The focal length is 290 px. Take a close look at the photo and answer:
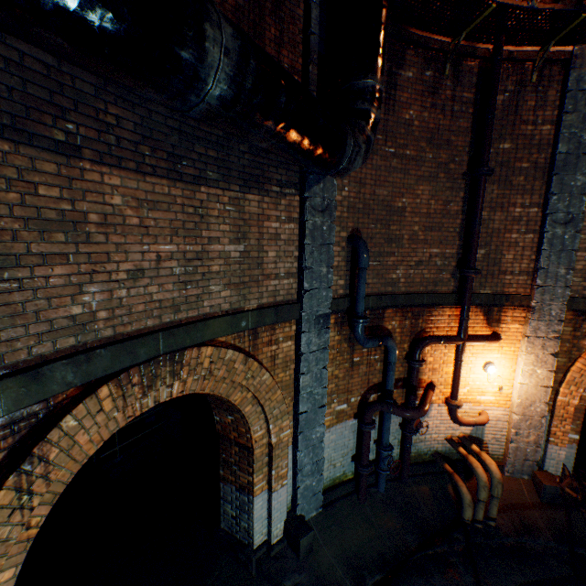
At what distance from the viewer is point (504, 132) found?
20.0ft

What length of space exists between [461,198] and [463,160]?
756mm

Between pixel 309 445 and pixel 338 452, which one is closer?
pixel 309 445

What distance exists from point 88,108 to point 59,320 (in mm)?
1870

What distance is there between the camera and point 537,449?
6957 millimetres

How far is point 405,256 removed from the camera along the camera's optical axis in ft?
20.4

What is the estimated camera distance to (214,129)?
146 inches

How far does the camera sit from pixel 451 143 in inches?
238

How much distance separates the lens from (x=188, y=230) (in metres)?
3.58

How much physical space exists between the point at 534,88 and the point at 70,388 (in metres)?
9.14

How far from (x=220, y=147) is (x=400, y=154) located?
376 cm

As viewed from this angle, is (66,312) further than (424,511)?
No

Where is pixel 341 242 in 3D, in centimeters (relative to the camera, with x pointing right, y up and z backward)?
(93, 96, -556)

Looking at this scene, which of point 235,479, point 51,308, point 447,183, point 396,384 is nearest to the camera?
point 51,308

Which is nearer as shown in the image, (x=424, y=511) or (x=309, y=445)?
(x=309, y=445)

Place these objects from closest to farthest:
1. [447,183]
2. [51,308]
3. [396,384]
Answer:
[51,308], [447,183], [396,384]

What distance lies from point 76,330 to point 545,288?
8.35 m

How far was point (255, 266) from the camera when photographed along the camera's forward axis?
4480 millimetres

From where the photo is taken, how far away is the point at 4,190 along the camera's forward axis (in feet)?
6.95

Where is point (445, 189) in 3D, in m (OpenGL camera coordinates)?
(3.22, 2.19, -6.18)

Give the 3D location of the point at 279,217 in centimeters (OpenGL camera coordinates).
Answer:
(-21, 121, -468)

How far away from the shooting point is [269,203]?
4508 mm

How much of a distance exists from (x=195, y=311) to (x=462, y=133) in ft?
20.8
